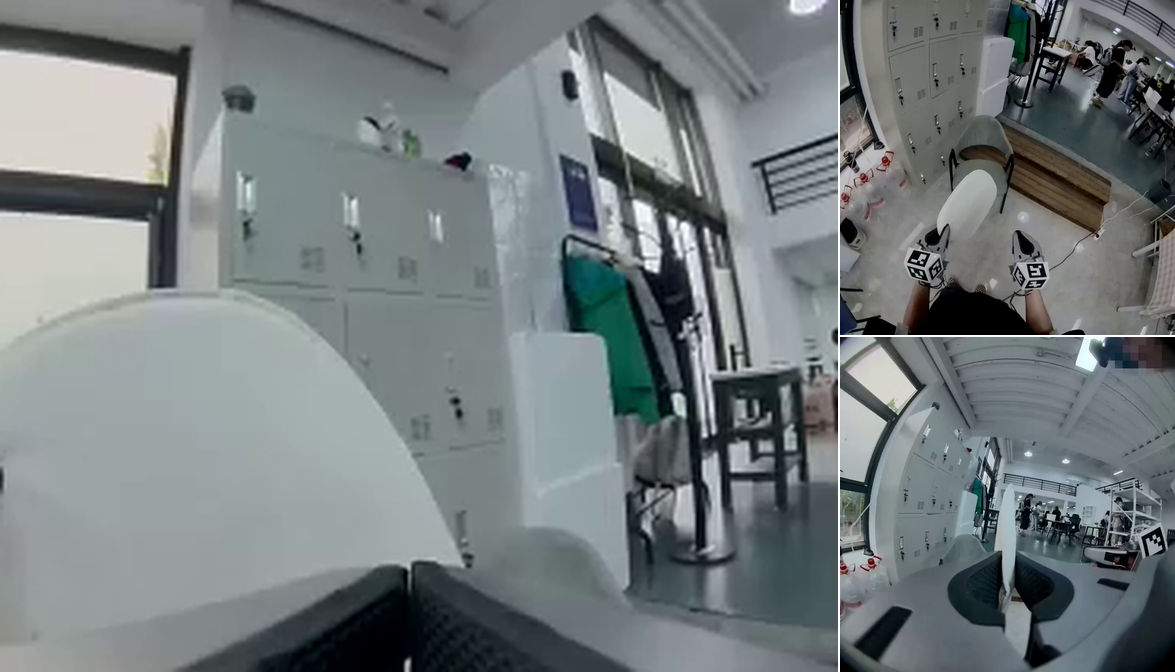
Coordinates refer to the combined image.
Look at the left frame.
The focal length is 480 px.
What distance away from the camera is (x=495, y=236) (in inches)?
63.37

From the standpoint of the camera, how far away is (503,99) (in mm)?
2508

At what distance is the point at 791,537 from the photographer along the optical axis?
181.4 centimetres

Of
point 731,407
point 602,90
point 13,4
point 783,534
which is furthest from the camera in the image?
point 602,90

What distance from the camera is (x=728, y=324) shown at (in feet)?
15.629

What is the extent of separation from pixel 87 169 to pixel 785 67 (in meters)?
7.531

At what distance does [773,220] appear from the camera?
527.2 cm

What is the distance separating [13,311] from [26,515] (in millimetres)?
1615

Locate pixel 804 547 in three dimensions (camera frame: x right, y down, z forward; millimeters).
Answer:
(1693, 924, 1673)

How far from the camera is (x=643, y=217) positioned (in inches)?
153.16

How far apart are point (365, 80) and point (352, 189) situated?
3.192 feet

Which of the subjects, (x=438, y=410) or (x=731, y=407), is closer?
(x=438, y=410)

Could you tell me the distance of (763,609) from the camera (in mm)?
1290

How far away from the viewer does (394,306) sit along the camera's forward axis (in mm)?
1312

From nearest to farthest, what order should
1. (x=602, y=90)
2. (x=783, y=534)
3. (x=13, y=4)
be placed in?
1. (x=13, y=4)
2. (x=783, y=534)
3. (x=602, y=90)

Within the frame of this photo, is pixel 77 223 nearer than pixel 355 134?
Yes

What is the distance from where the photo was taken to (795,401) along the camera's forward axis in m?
2.587

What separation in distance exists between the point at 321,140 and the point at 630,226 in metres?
3.185

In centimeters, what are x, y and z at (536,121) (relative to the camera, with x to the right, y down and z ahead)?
(69.6, -126.3, 265.3)

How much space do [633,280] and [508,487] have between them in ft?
4.371

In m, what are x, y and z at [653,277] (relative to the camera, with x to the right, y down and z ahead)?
(1.235, -0.307, 2.374)

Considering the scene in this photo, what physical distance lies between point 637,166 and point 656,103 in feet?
4.921

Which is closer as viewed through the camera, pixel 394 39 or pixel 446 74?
pixel 394 39
